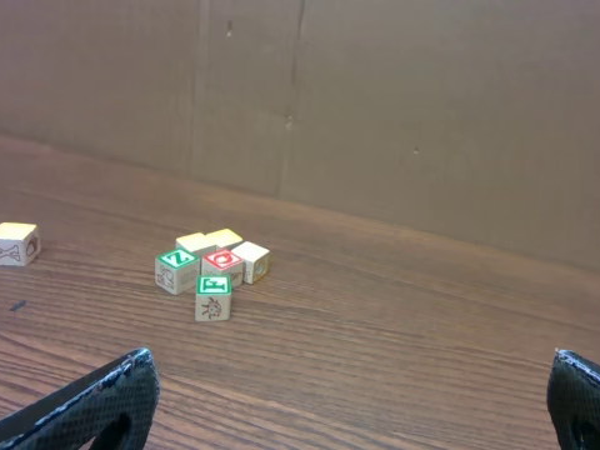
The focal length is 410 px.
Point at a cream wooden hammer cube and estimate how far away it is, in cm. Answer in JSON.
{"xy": [13, 238], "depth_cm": 37.5}
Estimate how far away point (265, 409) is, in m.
0.298
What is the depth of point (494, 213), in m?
0.612
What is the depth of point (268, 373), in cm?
32.9
